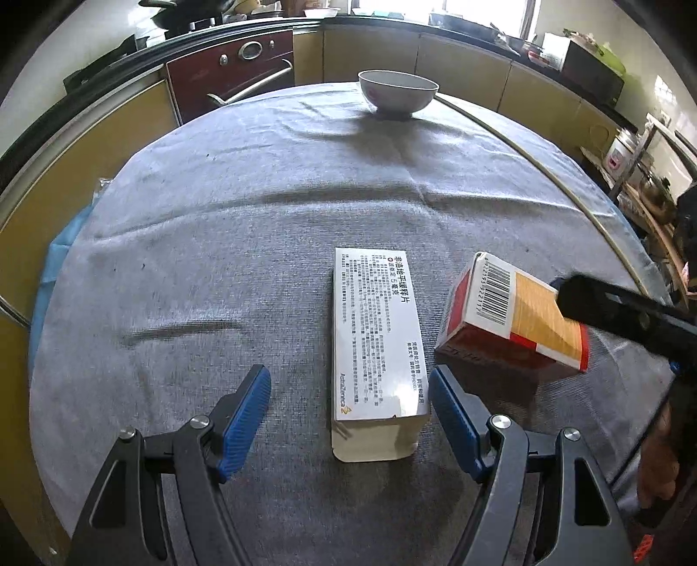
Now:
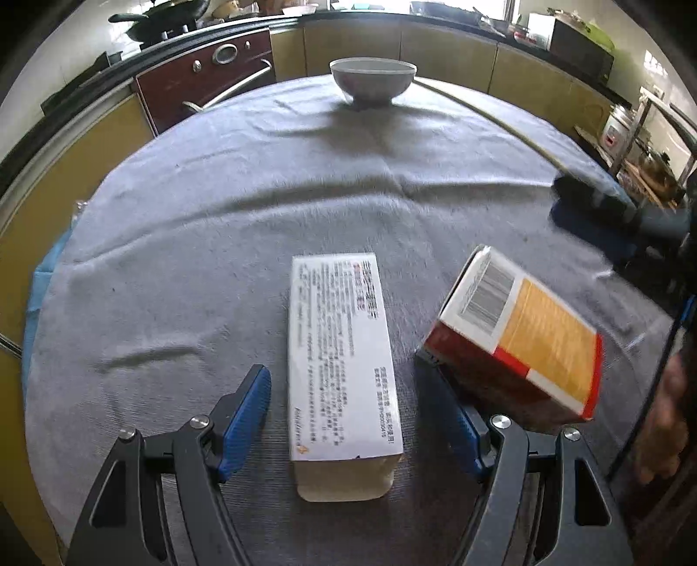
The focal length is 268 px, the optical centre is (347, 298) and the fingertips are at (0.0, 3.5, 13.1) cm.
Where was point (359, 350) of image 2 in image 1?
[395, 327]
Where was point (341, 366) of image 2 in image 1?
[380, 339]
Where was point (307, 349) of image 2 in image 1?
[351, 324]
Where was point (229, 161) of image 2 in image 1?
[262, 155]
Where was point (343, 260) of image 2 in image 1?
[379, 253]
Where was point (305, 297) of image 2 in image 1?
[347, 281]
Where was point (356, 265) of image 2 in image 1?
[390, 259]
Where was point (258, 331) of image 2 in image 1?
[300, 310]
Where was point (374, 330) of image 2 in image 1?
[407, 312]
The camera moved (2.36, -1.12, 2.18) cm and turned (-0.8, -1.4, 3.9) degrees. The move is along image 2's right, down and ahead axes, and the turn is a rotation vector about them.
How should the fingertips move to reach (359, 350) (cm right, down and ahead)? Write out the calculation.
Same point in image 1: (395, 327)
Lens distortion: small
Corrected for the turn = (395, 327) rotated by (0.8, 1.4, -3.9) degrees = (403, 320)
Disparity in x = 403 - 359 = 44 px
Pixels from centre = 403 - 347 = 56 px
Depth = (focal length * move right - pixels from centre * move ahead) / disparity = (268 * 2.36 - 56 * 2.18) / 44 = (632.48 - 122.08) / 44 = 510.4 / 44 = 11.6 cm
Right of the camera = (x - centre x) * depth / focal length = (359 - 347) * 11.6 / 268 = 0.5 cm
Down from the camera = (y - centre y) * depth / focal length = (350 - 298) * 11.6 / 268 = 2.3 cm
From the fingertips = (right, down, depth) - fingertips = (0.5, 2.3, 11.6) - (0.0, 3.5, 13.1) = (0.5, -1.2, -1.5) cm
Is that point where the fingertips would close? maybe
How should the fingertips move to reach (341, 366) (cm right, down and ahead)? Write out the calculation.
Same point in image 1: (380, 339)
Lens distortion: small
Corrected for the turn = (380, 339) rotated by (0.8, 1.4, -3.9) degrees = (389, 333)
Disparity in x = 389 - 341 = 48 px
Pixels from centre = 389 - 347 = 42 px
Depth = (focal length * move right - pixels from centre * move ahead) / disparity = (268 * 2.36 - 42 * 2.18) / 48 = (632.48 - 91.56) / 48 = 540.92 / 48 = 11.3 cm
Right of the camera = (x - centre x) * depth / focal length = (341 - 347) * 11.3 / 268 = -0.3 cm
Down from the camera = (y - centre y) * depth / focal length = (366 - 298) * 11.3 / 268 = 2.9 cm
From the fingertips = (right, down, depth) - fingertips = (-0.3, 2.9, 11.3) - (0.0, 3.5, 13.1) = (-0.3, -0.6, -1.8) cm
Is that point where the fingertips would close? maybe
